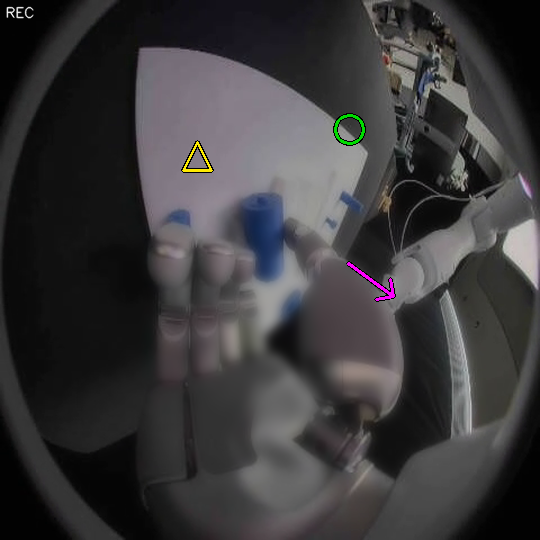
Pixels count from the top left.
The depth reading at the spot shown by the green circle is 16.7 centimetres.
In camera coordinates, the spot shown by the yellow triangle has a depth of 8.0 centimetres.
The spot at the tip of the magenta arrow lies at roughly 28.8 centimetres from the camera.
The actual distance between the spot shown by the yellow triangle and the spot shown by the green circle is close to 21.6 centimetres.
